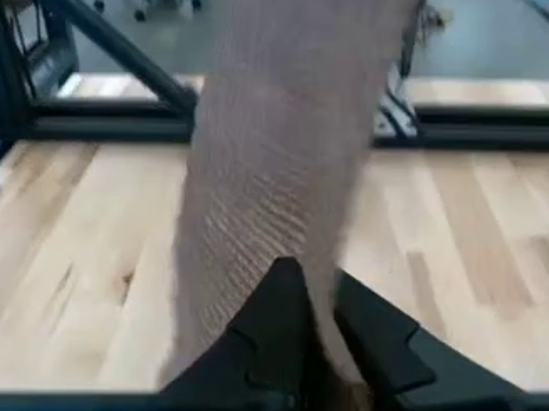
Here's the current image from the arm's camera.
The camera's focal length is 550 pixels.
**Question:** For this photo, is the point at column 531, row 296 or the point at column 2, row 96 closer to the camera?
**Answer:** point at column 531, row 296

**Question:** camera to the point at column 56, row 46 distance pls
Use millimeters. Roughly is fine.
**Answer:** 1826

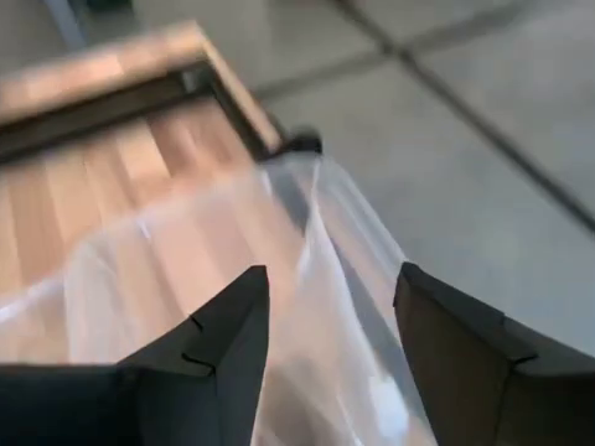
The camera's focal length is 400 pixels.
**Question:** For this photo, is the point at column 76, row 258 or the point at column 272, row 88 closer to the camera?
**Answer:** point at column 76, row 258

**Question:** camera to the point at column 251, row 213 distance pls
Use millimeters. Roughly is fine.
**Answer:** 443

